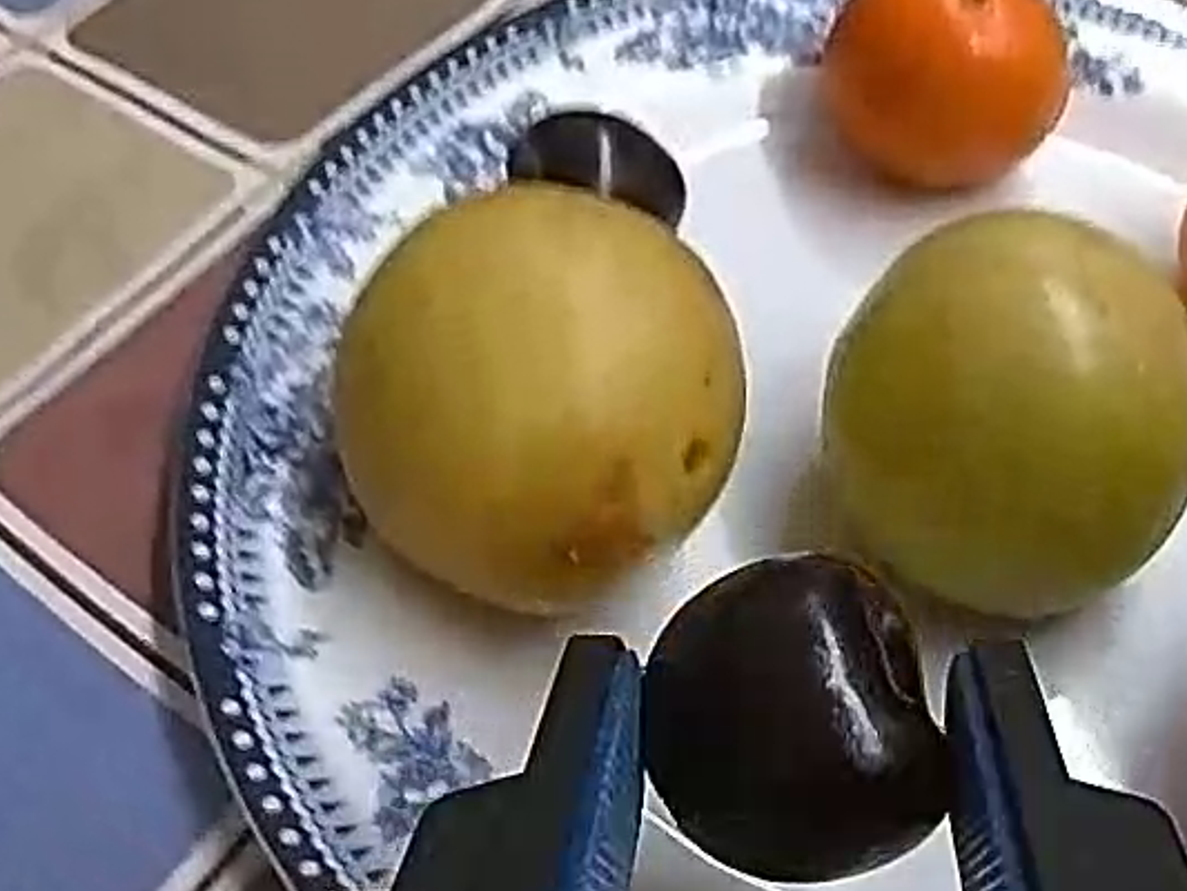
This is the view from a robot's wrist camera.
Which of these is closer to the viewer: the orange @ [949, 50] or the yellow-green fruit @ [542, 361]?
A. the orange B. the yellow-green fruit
B.
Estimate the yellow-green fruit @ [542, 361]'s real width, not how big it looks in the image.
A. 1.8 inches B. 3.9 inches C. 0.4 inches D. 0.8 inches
A.
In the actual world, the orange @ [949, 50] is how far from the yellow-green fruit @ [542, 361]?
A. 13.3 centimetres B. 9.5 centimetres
B.
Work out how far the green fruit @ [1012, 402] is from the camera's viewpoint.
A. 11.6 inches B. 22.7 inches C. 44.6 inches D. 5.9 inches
D.
